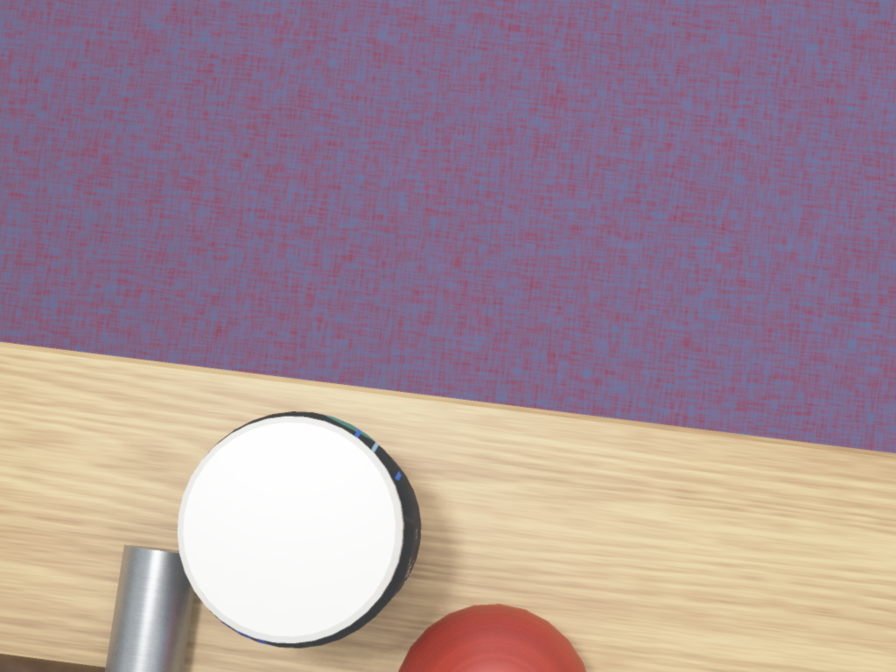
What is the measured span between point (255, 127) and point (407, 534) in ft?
2.581

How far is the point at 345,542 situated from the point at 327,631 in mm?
25

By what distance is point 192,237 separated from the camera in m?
1.199

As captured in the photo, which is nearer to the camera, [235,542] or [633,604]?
[235,542]

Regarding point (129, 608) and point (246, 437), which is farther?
point (129, 608)

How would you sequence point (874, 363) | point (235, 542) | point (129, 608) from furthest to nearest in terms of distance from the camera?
point (874, 363), point (129, 608), point (235, 542)

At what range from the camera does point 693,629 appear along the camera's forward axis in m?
0.562

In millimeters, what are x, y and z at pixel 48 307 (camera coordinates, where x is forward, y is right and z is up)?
(1193, -302, 21)

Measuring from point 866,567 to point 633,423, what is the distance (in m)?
0.097

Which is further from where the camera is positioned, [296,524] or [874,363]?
[874,363]

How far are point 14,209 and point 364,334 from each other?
284 mm

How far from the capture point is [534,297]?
46.92 inches

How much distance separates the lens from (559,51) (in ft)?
3.985

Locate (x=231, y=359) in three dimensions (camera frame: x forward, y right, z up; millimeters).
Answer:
(1188, -163, -17)

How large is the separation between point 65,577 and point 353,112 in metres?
0.696

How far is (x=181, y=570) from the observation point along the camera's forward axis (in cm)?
54.4

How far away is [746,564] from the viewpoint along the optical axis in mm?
565

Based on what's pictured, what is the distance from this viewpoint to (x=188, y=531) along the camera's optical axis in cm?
44.8

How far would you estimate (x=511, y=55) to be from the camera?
1.215m

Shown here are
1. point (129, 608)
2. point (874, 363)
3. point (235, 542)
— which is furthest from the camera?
point (874, 363)

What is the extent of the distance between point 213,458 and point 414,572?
0.137 metres

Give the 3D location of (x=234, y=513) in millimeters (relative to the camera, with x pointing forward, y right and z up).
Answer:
(448, -61, -50)

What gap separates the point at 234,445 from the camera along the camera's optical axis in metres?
0.450
